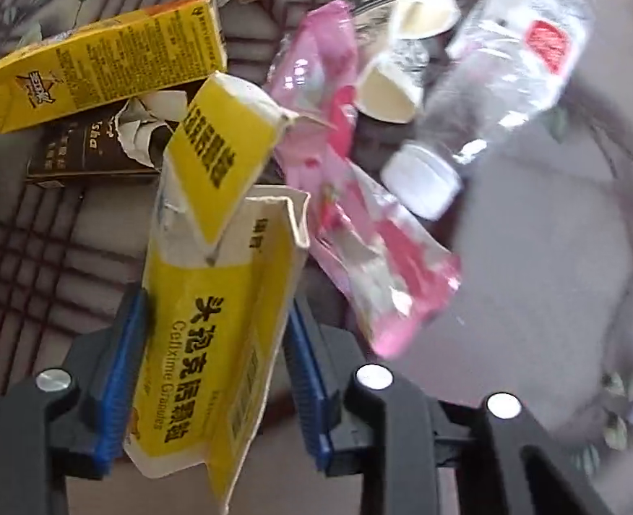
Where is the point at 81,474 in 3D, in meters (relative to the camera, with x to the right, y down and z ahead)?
(-0.038, 0.040, 0.064)

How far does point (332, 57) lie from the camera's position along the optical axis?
0.171m

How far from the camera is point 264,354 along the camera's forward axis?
0.350 ft

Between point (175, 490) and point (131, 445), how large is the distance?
7.5 centimetres

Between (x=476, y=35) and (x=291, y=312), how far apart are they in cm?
15.7

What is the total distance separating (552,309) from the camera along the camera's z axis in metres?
0.197

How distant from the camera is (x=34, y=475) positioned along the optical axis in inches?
2.00

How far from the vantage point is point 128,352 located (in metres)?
0.089

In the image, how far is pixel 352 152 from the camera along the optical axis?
21.6cm

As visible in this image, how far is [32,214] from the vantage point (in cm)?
21.1

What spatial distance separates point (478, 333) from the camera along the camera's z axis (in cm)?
19.6

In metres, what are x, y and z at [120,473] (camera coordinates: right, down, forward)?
(-0.086, 0.108, 0.181)

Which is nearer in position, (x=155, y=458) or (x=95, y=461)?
(x=95, y=461)

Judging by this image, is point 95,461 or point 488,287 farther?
point 488,287

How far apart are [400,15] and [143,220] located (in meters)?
0.157

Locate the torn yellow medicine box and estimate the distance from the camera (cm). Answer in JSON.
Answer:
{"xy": [217, 307], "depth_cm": 10.6}

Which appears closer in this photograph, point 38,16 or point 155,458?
point 155,458

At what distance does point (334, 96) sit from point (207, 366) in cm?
11.4

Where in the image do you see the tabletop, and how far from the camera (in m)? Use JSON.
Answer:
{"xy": [541, 235], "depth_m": 0.205}
